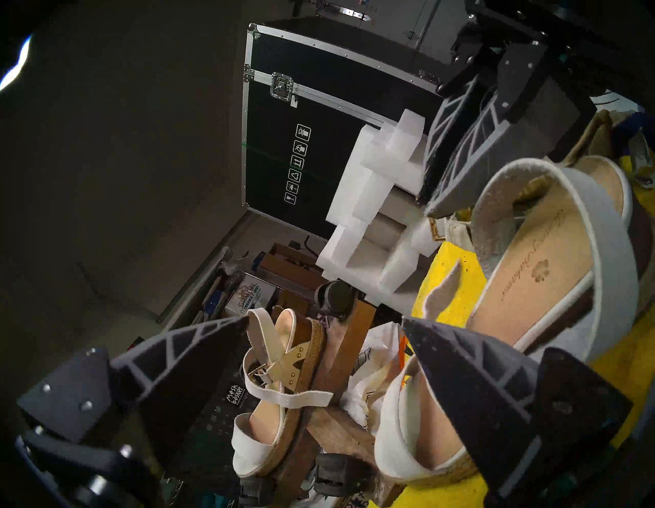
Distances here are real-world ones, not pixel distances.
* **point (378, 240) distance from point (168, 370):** 130 cm
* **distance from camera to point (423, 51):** 223 cm
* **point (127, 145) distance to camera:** 200 cm
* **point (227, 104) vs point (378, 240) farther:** point (227, 104)
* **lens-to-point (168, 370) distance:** 6 cm
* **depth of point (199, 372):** 8 cm
